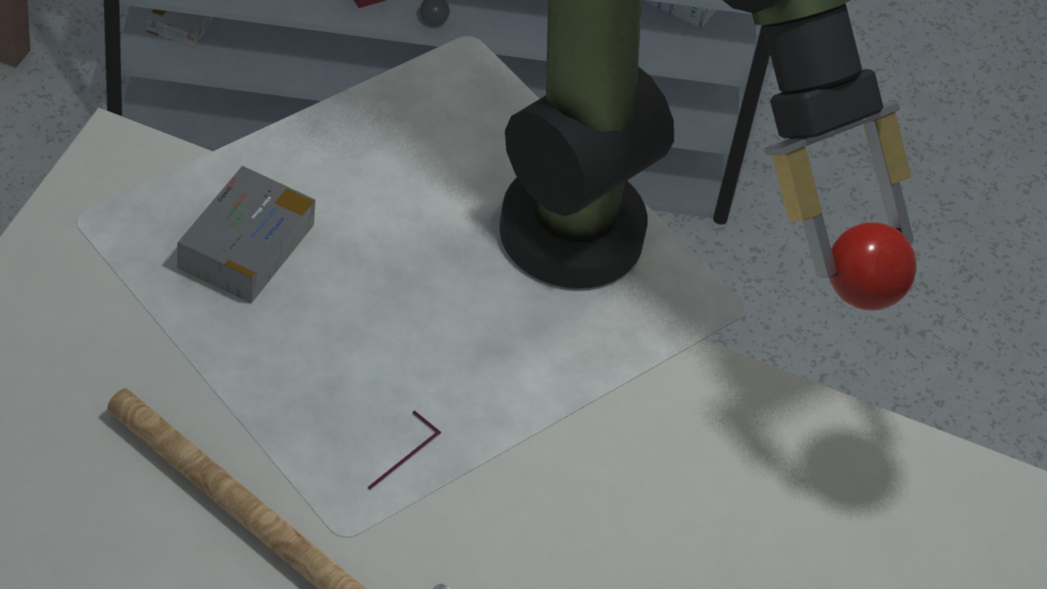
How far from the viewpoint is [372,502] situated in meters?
2.040

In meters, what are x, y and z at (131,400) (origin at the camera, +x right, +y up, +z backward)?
(-0.327, -0.088, -2.050)

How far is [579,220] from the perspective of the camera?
2.180m

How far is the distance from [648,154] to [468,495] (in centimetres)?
34.0

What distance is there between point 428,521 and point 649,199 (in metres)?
1.465

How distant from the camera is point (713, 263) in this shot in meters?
3.393

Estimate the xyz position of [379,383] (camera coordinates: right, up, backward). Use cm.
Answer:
(-12.4, -7.6, -212.1)

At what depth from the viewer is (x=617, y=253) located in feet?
7.219

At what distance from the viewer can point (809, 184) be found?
6.260ft

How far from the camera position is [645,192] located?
345.0 cm

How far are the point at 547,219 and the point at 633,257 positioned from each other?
88 mm

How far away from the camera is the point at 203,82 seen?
10.892 feet

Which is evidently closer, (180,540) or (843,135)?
(180,540)

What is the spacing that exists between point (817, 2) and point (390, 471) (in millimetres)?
534

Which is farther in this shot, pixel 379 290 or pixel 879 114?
pixel 379 290

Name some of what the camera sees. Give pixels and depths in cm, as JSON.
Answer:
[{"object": "box", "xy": [246, 234], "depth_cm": 216.6}]

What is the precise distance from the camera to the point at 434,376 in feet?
6.997

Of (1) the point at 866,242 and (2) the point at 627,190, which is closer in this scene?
(1) the point at 866,242
